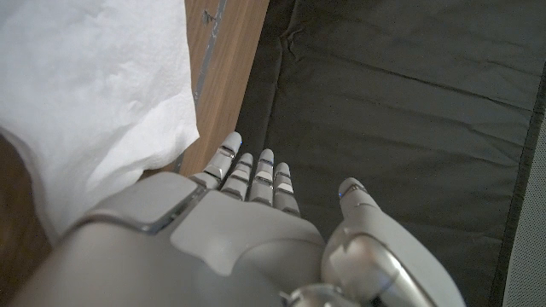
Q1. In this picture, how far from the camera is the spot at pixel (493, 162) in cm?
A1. 54.3

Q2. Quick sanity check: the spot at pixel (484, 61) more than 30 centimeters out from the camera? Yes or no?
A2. Yes

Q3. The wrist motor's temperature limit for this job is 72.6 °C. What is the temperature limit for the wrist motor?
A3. The wrist motor's temperature limit is 72.6 °C.

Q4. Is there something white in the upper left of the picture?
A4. Yes, there is.

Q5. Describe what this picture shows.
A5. A grey robotic hand reaches over a dark, creased surface, with a white sheet of soft material and a wooden edge on the left.

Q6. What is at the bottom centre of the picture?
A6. It is a grey robotic hand with jointed fingers.

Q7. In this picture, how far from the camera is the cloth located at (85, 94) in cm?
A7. 9.8

